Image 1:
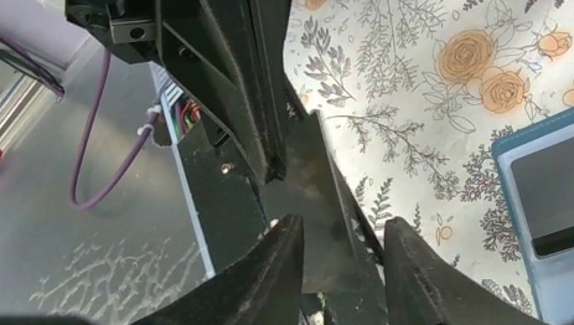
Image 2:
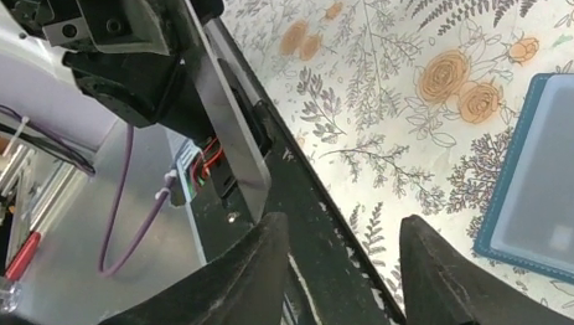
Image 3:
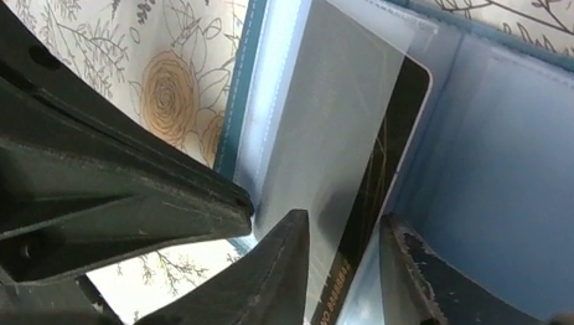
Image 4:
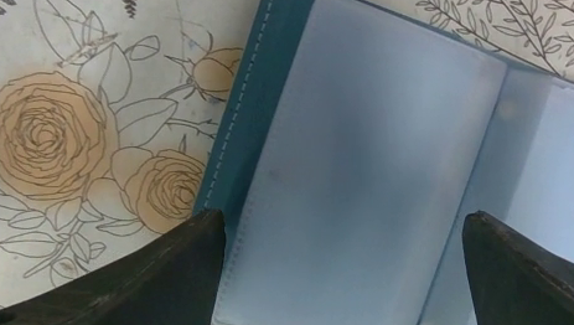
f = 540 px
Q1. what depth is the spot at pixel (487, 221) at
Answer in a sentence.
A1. The spot at pixel (487, 221) is at a depth of 12.9 cm.

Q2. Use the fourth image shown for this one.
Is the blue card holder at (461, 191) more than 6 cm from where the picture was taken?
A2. yes

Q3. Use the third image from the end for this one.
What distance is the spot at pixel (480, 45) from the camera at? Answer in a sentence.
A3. The camera is separated from the spot at pixel (480, 45) by 32.7 cm.

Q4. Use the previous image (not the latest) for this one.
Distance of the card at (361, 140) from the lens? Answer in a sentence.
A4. In camera coordinates, the card at (361, 140) has a depth of 14.6 cm.

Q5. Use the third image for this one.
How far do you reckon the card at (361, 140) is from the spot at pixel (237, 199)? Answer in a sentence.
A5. The estimated distance from the spot at pixel (237, 199) to the card at (361, 140) is 5.4 cm.

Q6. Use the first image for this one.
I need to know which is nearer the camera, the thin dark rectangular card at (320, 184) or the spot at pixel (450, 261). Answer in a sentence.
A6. Looking at the thin dark rectangular card at (320, 184) and the spot at pixel (450, 261), what sits nearer the lens is the thin dark rectangular card at (320, 184).

